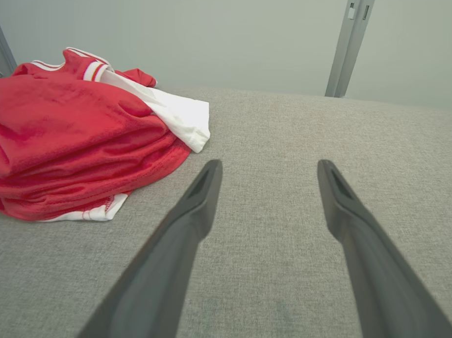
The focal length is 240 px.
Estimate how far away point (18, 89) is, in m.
0.19
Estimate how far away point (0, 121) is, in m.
0.18
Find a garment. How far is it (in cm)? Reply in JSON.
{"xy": [62, 132], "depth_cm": 18.5}
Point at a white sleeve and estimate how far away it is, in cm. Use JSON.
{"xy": [179, 115], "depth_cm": 25.7}
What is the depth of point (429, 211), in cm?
22.8
